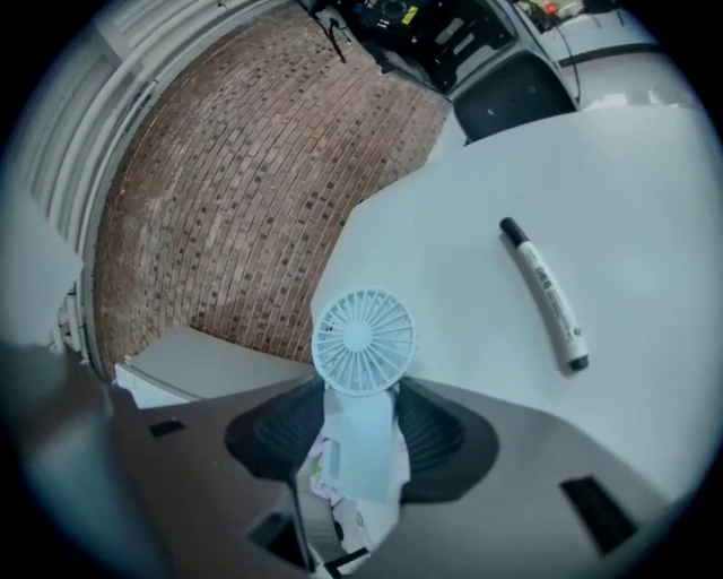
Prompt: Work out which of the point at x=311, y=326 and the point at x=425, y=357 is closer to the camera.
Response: the point at x=425, y=357

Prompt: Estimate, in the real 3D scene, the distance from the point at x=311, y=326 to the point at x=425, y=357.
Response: approximately 107.5 cm

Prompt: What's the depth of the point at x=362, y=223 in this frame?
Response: approximately 62.9 cm

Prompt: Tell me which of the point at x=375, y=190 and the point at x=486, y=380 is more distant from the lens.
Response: the point at x=375, y=190

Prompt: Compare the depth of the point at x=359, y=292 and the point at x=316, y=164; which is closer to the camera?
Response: the point at x=359, y=292

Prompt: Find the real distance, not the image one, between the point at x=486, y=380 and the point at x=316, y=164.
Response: approximately 125.1 cm

